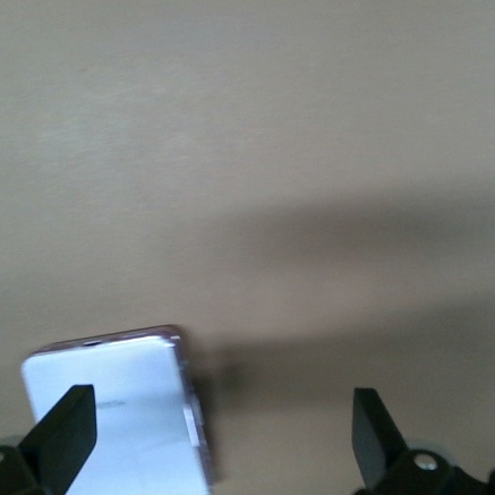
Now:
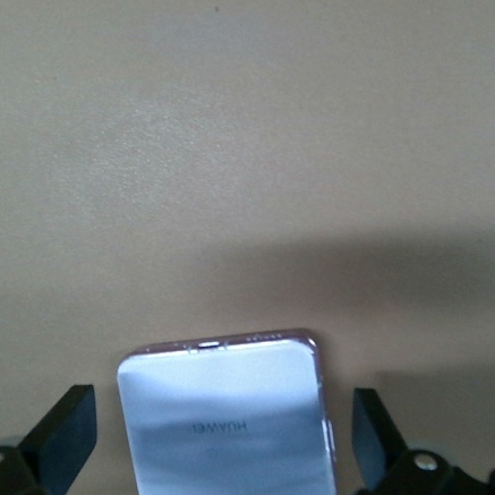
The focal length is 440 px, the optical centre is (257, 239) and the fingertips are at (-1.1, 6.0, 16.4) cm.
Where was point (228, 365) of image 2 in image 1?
[105, 358]
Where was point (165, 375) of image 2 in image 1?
[59, 368]
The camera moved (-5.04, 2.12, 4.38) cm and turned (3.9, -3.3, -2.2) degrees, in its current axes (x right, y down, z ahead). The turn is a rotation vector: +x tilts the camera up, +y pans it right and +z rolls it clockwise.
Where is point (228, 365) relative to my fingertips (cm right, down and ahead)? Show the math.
Match in image 1: (105, 358)
Lens distortion: small
Corrected for the turn = (105, 358) rotated by (-3.9, 3.3, 2.2) degrees = (125, 383)
Parallax in x = 125 - 228 = -103 px
Pixels from centre = 125 - 257 = -132 px
Depth = (focal length * move right - pixels from centre * move ahead) / parallax = (440 * (-5.04) - (-132) * 4.38) / (-103) = (-2217.6 - (-578.16)) / (-103) = -1639.44 / (-103) = 15.9 cm
Right of the camera = (x - centre x) * depth / focal length = (228 - 257) * 15.9 / 440 = -1.0 cm
Down from the camera = (y - centre y) * depth / focal length = (365 - 239) * 15.9 / 440 = 4.6 cm
Offset = (right, down, depth) - fingertips = (-1.0, 4.6, 15.9) - (-1.1, 6.0, 16.4) = (0.1, -1.4, -0.5) cm
If I closed now, would that point be between the fingertips? maybe
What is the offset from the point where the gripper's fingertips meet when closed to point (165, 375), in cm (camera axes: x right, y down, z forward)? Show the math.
Match in image 1: (59, 368)
Lens distortion: small
Corrected for the turn = (59, 368) rotated by (-3.9, 3.3, 2.2) degrees = (80, 390)
Parallax in x = 80 - 165 = -85 px
Pixels from centre = 80 - 257 = -177 px
Depth = (focal length * move right - pixels from centre * move ahead) / parallax = (440 * (-5.04) - (-177) * 4.38) / (-85) = (-2217.6 - (-775.26)) / (-85) = -1442.34 / (-85) = 17.0 cm
Right of the camera = (x - centre x) * depth / focal length = (165 - 257) * 17.0 / 440 = -3.6 cm
Down from the camera = (y - centre y) * depth / focal length = (375 - 239) * 17.0 / 440 = 5.3 cm
Offset = (right, down, depth) - fingertips = (-3.6, 5.3, 17.0) - (-1.1, 6.0, 16.4) = (-2.5, -0.7, 0.6) cm
If I closed now, would that point be between the fingertips? maybe
